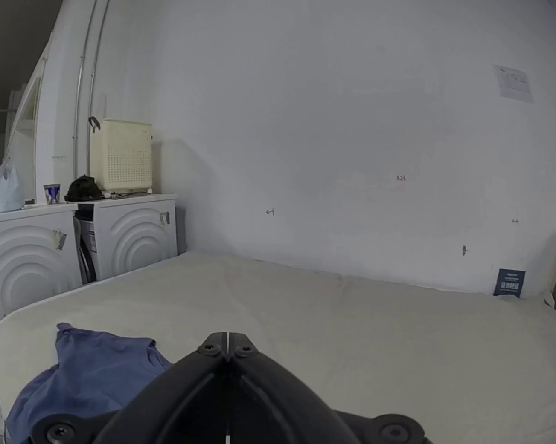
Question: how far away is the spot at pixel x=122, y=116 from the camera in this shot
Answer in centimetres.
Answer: approximately 173.0 cm

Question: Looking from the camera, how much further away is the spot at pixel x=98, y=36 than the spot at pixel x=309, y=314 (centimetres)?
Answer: approximately 59.2 cm

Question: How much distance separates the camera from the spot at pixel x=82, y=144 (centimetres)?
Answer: approximately 143.3 cm

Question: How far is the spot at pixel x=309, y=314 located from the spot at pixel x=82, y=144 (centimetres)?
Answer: approximately 201.5 cm

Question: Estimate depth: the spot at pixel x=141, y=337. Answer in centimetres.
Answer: approximately 50.5 cm

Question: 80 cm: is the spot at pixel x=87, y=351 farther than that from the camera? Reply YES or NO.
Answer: NO

